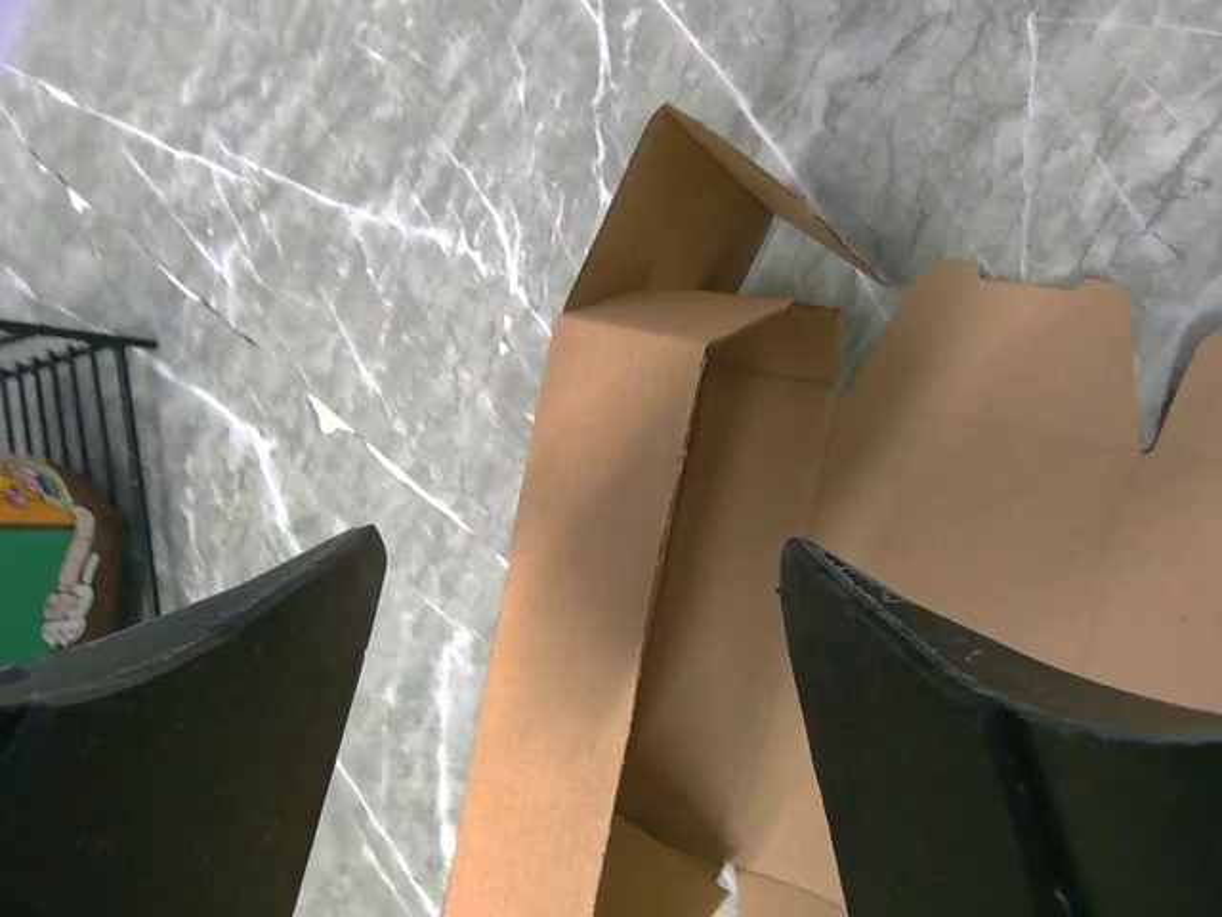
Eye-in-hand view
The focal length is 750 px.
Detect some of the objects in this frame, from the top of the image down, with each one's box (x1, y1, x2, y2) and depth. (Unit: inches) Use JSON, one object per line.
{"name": "brown cardboard box", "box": [445, 109, 1222, 917], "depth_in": 11.0}
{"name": "black wire basket", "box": [0, 321, 162, 627], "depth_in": 14.6}

